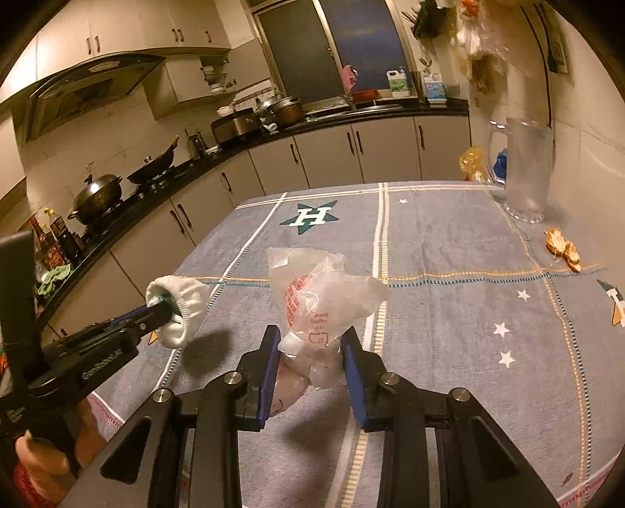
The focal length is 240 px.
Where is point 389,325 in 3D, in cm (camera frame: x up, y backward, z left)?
(-5.0, -20.2, -7.2)

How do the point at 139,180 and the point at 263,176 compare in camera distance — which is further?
the point at 263,176

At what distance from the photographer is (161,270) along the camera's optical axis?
36.72 inches

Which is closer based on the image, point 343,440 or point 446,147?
point 343,440

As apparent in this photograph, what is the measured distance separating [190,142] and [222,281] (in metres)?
1.780

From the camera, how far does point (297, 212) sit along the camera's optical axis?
42.9 centimetres

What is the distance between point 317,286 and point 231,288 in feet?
0.737

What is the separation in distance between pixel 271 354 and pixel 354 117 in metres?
1.418

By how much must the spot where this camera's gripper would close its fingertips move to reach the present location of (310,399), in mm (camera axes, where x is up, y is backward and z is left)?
(-65, -39, -1)

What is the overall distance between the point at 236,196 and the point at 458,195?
132.3 cm

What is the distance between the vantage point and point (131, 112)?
40.44 inches

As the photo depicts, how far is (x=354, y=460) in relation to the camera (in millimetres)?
122

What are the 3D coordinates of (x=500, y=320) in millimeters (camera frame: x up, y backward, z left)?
(-46, -162, -175)

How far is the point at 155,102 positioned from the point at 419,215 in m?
1.843

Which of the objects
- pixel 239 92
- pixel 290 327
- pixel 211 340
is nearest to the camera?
pixel 290 327

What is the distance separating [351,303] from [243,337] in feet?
0.531

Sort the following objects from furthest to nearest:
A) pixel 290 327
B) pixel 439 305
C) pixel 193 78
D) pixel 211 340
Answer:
pixel 193 78 > pixel 211 340 > pixel 439 305 > pixel 290 327

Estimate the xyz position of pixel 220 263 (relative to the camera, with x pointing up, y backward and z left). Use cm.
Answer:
(1.0, -36.3, 14.0)

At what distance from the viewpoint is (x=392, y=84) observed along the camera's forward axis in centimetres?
131.8

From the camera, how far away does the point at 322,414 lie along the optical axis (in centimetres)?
15.6

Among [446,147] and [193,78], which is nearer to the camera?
[446,147]

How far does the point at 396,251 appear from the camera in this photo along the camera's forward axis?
0.907ft

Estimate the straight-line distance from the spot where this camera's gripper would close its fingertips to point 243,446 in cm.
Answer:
11.4

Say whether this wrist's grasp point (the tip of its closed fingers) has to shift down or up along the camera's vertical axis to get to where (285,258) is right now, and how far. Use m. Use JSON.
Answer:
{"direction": "up", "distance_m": 0.042}

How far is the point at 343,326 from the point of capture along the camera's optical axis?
107mm

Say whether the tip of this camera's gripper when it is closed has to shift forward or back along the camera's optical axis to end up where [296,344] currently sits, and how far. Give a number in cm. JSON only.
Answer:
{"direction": "back", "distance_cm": 2.5}

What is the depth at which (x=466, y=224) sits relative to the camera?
277mm
